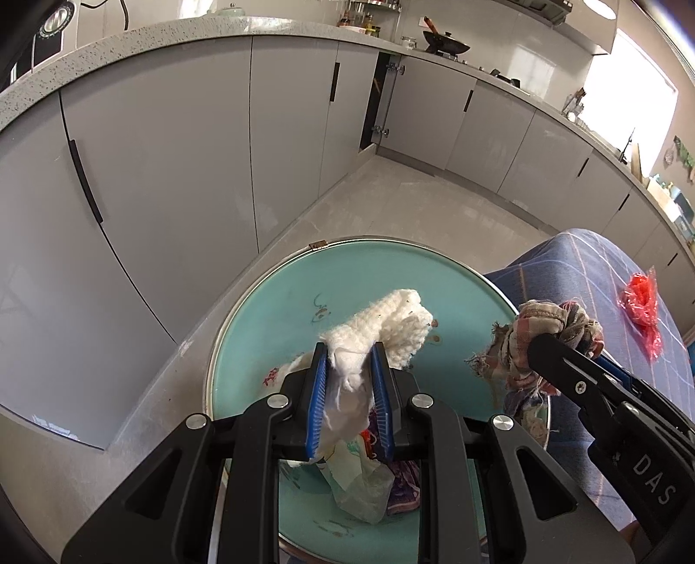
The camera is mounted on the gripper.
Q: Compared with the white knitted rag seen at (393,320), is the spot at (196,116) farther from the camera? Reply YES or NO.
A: YES
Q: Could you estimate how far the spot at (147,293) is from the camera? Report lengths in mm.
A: 449 millimeters
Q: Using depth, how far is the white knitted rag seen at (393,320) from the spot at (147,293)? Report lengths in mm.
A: 548 millimeters
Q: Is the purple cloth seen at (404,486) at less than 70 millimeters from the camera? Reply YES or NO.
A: NO
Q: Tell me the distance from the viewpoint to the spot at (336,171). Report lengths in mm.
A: 1145 millimeters
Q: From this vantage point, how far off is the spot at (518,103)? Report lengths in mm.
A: 1010 millimeters
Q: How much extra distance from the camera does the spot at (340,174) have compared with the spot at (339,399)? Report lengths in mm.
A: 1110 millimeters
